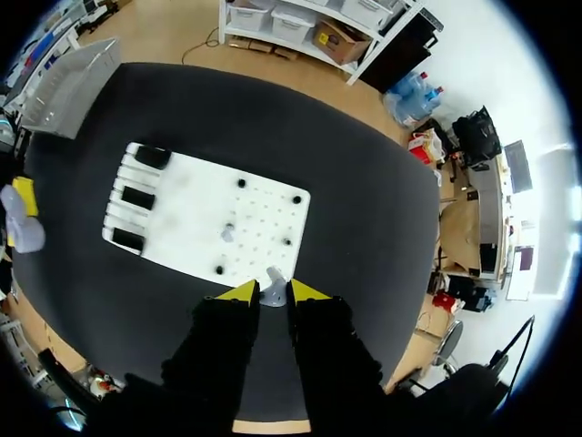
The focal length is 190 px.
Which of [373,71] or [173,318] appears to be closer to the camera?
[173,318]

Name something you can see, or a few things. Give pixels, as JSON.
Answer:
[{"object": "earbud", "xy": [274, 297]}]

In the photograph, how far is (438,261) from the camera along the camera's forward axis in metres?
0.93

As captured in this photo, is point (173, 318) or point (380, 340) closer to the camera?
point (173, 318)

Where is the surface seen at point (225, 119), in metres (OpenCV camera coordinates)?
(-0.086, -0.145, 0.269)

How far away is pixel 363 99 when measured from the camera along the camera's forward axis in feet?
4.30

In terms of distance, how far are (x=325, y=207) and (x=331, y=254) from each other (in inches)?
2.93

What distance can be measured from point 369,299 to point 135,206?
1.360ft

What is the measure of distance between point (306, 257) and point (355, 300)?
5.02 inches

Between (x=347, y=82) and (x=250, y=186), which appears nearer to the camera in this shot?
(x=250, y=186)

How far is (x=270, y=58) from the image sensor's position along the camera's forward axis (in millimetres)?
1157

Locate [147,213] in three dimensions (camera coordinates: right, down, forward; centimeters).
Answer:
(-18.5, 0.2, 22.4)

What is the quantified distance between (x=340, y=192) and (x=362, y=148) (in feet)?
0.34

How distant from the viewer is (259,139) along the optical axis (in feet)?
0.91

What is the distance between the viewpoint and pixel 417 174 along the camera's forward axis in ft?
1.18

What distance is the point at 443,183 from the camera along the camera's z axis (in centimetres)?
142.8

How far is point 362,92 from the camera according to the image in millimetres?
1320

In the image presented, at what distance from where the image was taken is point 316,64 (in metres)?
1.25
